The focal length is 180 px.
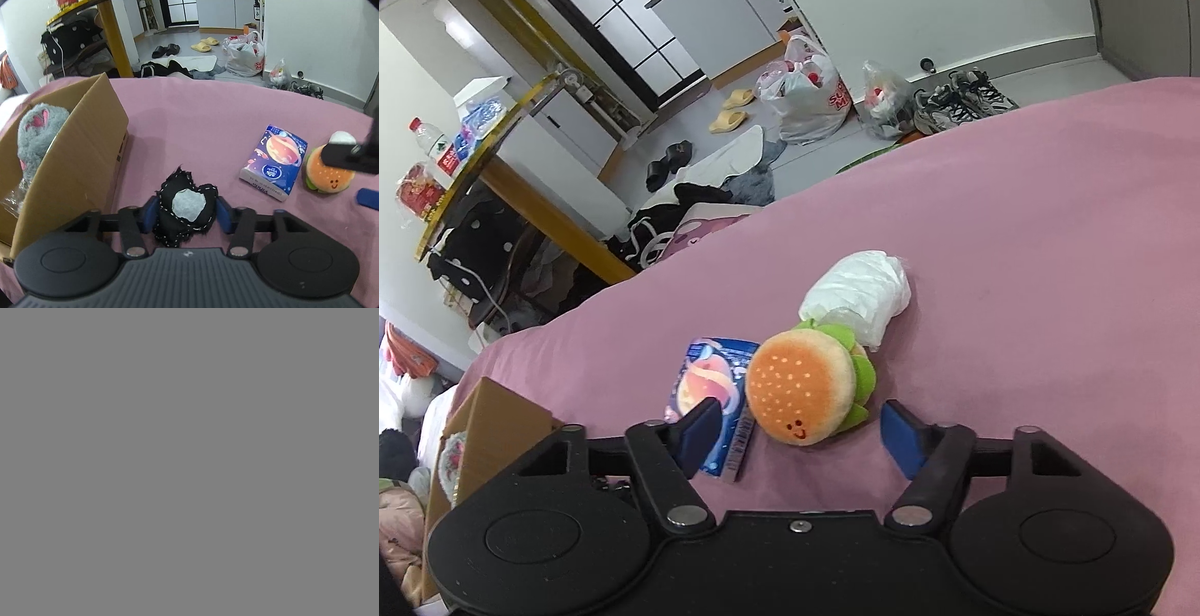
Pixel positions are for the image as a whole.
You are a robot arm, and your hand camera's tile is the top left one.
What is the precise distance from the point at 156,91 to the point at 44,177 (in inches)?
9.13

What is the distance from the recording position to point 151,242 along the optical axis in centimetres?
13.1

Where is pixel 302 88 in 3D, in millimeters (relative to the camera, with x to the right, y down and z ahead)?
(635, -383, 761)

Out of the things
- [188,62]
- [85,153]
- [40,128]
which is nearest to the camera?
[85,153]

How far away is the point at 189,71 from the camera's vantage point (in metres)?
1.20

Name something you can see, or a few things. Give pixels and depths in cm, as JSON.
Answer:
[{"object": "grey floor", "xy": [189, 38], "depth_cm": 179.3}, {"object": "white plastic bag", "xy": [245, 60], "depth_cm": 97.7}]

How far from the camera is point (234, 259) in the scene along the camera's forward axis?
5.7 centimetres

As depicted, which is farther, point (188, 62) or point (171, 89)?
point (188, 62)

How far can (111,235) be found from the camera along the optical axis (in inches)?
5.37

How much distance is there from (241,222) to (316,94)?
41.65 inches

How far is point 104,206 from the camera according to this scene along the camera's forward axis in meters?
0.14

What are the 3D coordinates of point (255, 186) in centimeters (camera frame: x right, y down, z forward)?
(6.4, 2.6, 15.5)

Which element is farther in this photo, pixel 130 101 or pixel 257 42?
pixel 257 42

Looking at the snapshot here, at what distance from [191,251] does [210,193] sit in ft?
0.26

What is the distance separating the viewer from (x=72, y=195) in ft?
0.34

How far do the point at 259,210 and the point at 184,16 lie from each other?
9.854 ft

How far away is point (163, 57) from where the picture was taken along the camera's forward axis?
1.45 meters

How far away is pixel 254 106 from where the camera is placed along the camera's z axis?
8.81 inches
